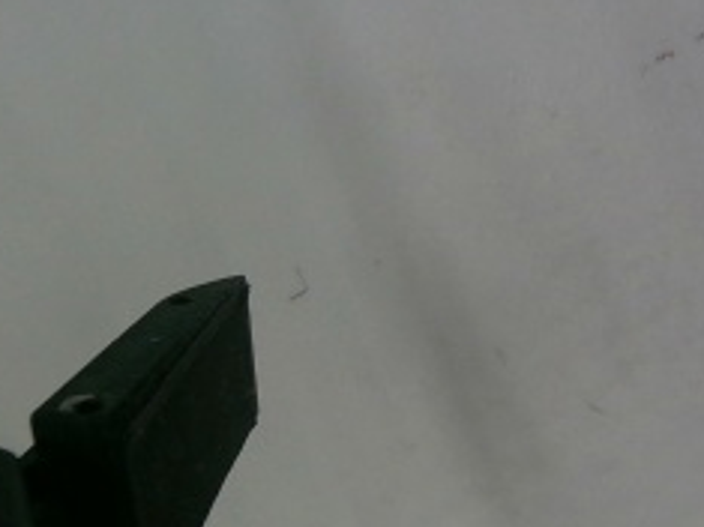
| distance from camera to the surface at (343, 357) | 16.9 cm |
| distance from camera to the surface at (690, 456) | 15.4 cm |
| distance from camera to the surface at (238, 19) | 16.8 cm |
